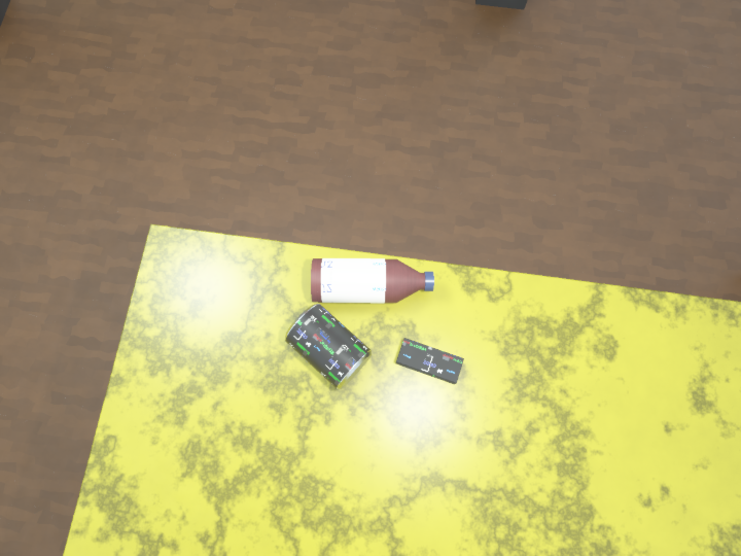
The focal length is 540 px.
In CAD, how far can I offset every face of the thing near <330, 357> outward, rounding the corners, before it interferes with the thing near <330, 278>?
roughly 5 mm
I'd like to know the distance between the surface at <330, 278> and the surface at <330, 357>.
roughly 115 mm
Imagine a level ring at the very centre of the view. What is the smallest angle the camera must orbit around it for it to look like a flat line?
roughly 74 degrees
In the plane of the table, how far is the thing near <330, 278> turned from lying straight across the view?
roughly 0 degrees
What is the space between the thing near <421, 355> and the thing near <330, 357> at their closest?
roughly 38 mm
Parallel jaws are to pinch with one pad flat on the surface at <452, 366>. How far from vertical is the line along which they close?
roughly 0 degrees
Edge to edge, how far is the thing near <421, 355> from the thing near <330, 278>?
roughly 53 mm
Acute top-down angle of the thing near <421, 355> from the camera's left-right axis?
roughly 19 degrees
